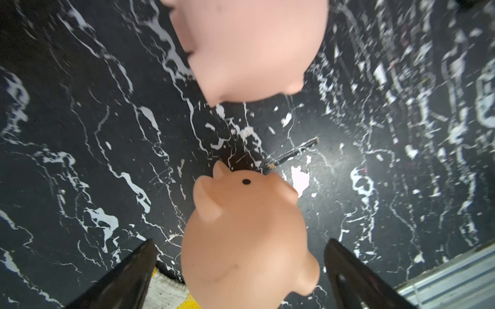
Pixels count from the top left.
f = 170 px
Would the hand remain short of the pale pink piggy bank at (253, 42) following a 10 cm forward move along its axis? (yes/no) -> no
